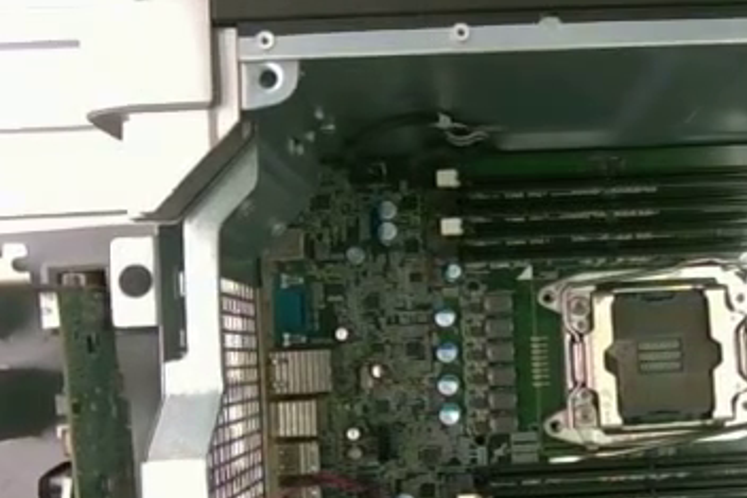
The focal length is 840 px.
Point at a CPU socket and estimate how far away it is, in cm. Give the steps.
Location: (658, 338)
Edge pixels: (650, 272), (665, 437)
Size in the image = √((665 - 650)² + (437 - 272)²) = 166 px
Actual size ≈ 7.1 cm
Distance from the camera = focal length × actual size / size in the image = 840 × 7.1 / 166 = 35.9 cm
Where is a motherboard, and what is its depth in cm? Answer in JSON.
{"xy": [578, 384], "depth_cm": 35.7}
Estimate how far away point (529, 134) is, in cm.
33.5
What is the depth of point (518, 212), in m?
0.359
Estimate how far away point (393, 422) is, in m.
0.358
